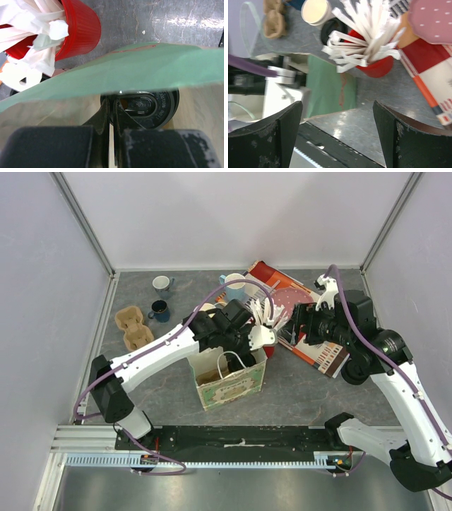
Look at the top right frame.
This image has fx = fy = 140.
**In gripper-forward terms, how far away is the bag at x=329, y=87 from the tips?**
0.099 m

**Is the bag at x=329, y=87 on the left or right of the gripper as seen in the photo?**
left

